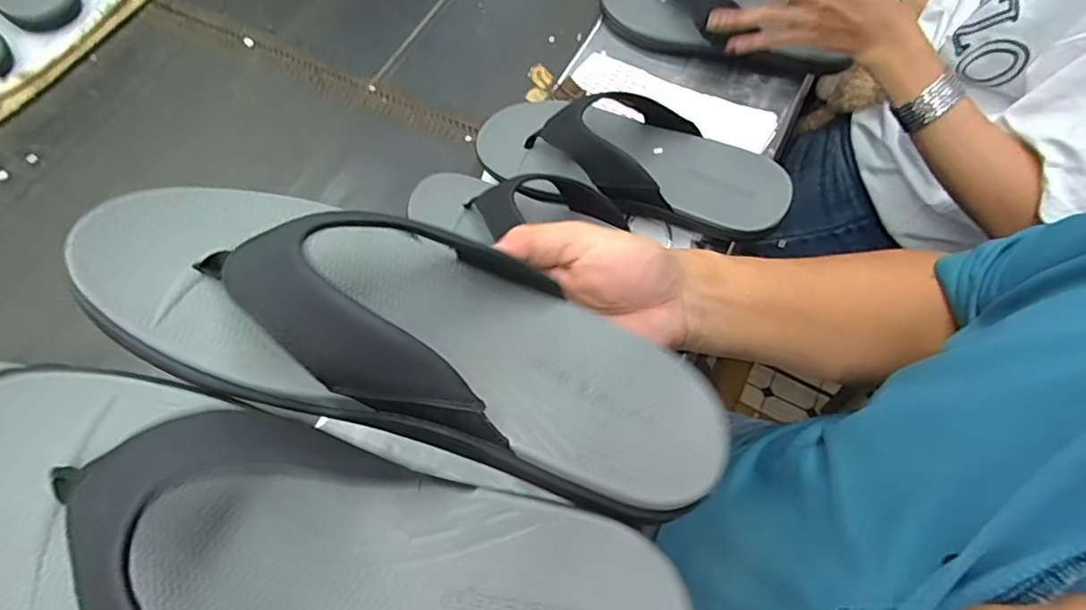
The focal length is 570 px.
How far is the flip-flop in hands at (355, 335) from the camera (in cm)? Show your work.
Opposite edges: (66, 234), (727, 439)
Actual size ≈ 28.1 cm
Size in pixels = √((727 - 66)² + (439 - 234)²) = 692 px
Distance from the camera = focal length · actual size / size in pixels = 570 · 28.1 / 692 = 23.1 cm
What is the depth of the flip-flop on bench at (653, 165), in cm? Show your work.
Opposite edges: (486, 119), (791, 201)
Actual size ≈ 28.8 cm
Size in pixels = √((791 - 486)² + (201 - 119)²) = 316 px
Distance from the camera = focal length · actual size / size in pixels = 570 · 28.8 / 316 = 51.9 cm
